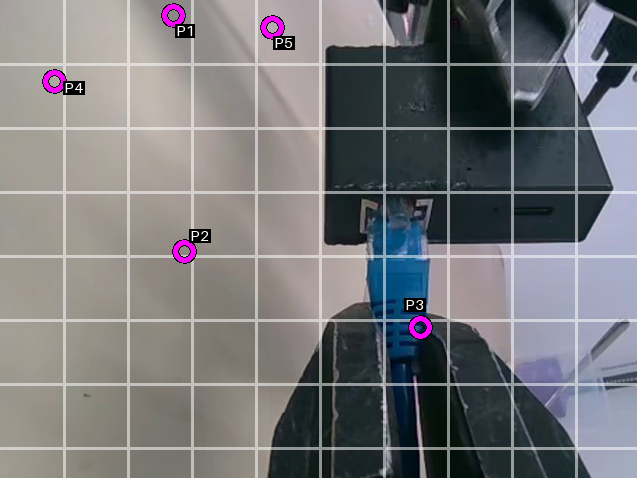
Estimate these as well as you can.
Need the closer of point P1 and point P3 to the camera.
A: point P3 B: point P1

A

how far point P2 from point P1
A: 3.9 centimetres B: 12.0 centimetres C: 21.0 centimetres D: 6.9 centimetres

B

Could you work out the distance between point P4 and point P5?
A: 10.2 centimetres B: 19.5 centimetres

B

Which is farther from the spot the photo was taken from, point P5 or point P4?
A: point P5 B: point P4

A

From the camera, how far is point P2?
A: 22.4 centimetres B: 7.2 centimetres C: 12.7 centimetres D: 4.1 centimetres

A

